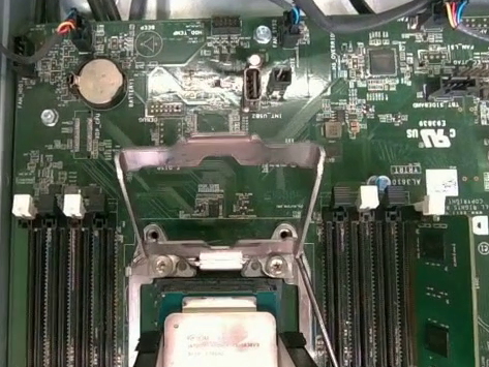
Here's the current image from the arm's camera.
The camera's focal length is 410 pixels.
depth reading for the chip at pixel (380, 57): 18 centimetres
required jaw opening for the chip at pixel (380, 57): 1 centimetre
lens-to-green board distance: 18 centimetres
